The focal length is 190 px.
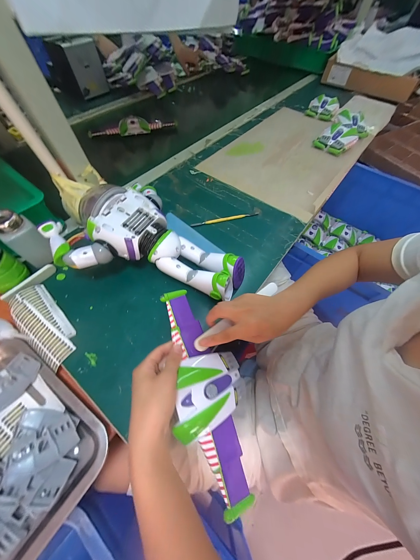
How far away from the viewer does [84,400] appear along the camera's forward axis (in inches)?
10.84

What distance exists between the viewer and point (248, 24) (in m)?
1.050

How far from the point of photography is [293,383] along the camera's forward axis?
0.343 metres

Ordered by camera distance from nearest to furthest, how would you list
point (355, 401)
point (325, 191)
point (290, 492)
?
point (355, 401), point (290, 492), point (325, 191)

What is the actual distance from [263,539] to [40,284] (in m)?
1.102

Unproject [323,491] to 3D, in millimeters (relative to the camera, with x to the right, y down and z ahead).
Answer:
(171, 319, 293)

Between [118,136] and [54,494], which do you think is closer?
[54,494]

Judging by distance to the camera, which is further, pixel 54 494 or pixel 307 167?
pixel 307 167

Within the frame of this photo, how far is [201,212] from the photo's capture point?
0.475 meters

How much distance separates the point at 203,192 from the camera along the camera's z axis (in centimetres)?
51.6

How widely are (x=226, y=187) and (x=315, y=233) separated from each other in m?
0.430

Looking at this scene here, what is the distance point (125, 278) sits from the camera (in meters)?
0.370

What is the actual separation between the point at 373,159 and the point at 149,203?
0.982m

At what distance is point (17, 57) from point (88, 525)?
629mm

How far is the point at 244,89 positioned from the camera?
107.2cm

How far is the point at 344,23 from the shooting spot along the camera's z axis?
3.344ft

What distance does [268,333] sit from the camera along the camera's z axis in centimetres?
27.8

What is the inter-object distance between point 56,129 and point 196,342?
422mm

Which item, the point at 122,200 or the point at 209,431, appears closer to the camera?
the point at 209,431

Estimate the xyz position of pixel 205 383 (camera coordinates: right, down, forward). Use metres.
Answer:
(-0.006, 0.136, 0.255)

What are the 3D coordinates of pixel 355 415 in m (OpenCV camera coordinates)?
(0.140, 0.130, 0.187)

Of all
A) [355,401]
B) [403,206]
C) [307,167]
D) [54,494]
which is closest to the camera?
[355,401]

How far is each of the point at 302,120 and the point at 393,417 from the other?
3.032ft
